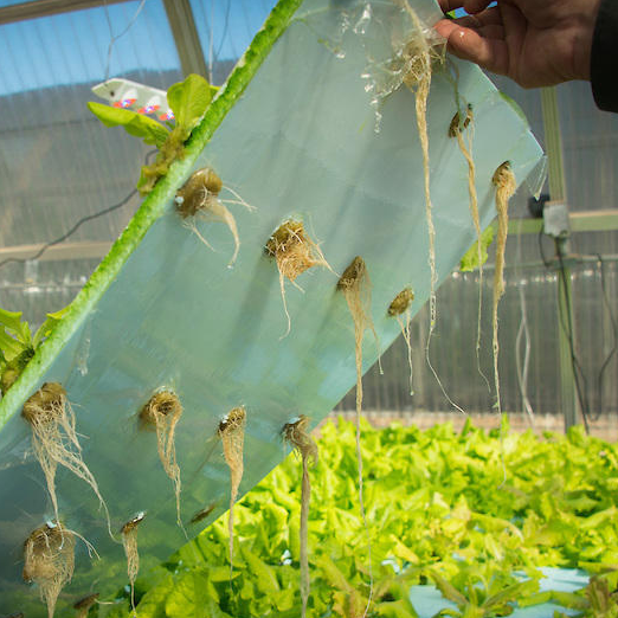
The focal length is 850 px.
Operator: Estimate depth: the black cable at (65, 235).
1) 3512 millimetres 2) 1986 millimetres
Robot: 2
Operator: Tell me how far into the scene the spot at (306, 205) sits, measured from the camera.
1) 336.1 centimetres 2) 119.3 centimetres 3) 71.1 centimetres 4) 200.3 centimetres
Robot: 3
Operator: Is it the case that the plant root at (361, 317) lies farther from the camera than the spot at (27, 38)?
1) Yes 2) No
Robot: 2
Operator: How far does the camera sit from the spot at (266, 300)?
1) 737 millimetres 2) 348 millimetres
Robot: 1
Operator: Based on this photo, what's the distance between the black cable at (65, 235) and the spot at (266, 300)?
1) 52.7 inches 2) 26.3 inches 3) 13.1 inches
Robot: 1
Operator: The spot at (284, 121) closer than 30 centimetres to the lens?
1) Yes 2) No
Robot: 2
